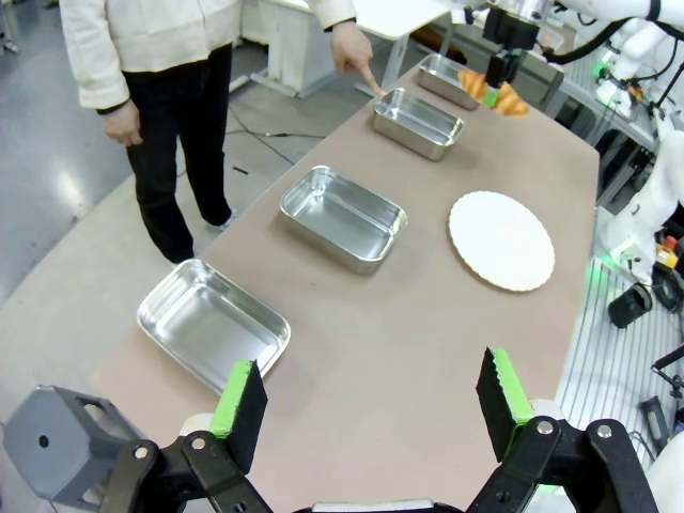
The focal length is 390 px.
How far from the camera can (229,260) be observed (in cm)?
57.7

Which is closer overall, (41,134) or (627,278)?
(627,278)

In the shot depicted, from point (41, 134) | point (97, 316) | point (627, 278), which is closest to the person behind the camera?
point (627, 278)

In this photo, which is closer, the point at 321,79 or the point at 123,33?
the point at 123,33

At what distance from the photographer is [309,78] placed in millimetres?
2225

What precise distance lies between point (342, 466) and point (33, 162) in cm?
232.0

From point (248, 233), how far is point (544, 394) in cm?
54.6

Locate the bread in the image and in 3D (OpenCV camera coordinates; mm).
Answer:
(510, 102), at (298, -284, 603)

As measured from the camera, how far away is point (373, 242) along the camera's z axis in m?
0.64

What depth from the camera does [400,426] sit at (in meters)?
0.49

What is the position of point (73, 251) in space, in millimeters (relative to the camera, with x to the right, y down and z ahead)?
(-1224, -48, 1473)

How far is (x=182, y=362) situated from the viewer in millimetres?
454

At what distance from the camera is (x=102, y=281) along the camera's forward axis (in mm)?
1435

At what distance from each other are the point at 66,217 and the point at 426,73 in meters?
1.72

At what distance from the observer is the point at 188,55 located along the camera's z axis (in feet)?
2.47

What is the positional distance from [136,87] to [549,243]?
0.97 metres

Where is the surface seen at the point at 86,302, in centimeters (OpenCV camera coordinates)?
(-106.9, 17.0, 137.2)

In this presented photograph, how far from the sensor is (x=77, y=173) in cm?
169.7
